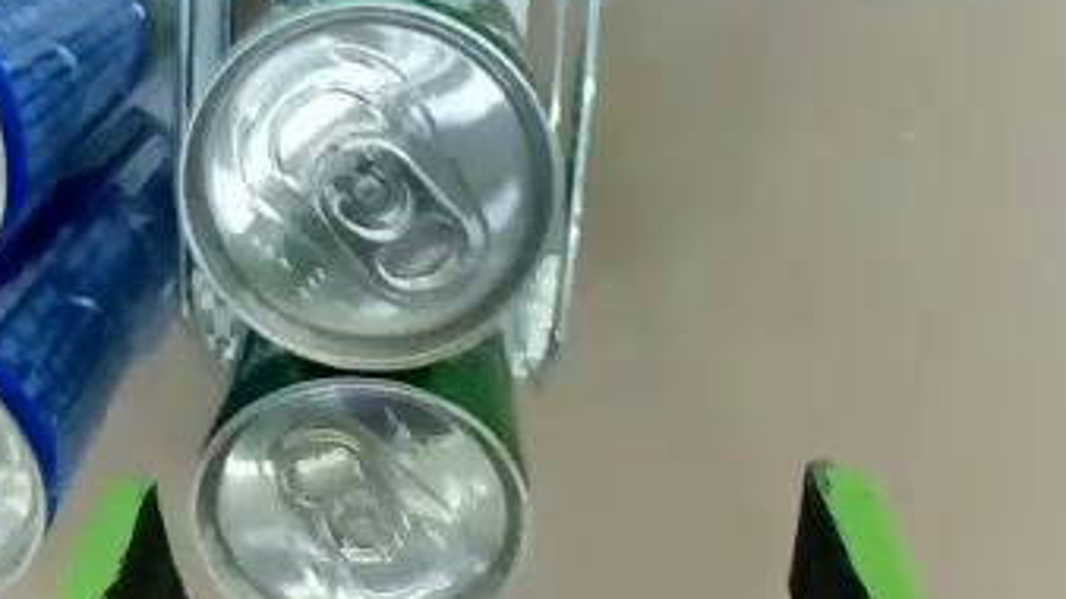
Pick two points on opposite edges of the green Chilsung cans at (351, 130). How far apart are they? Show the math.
True span ≈ 5.0 cm
Edge pixels: (251, 35), (521, 290)
Apparent span = √((521 - 251)² + (290 - 35)²) = 371 px
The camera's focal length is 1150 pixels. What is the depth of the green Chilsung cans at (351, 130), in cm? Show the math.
Distance = focal length · true span / apparent span = 1150 · 5.0 / 371 = 15.5 cm
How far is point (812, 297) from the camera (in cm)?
31.7
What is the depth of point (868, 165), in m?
0.307
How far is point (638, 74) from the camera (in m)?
0.296
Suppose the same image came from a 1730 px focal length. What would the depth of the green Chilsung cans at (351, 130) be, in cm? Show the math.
Distance = focal length · true span / apparent span = 1730 · 5.0 / 371 = 23.3 cm
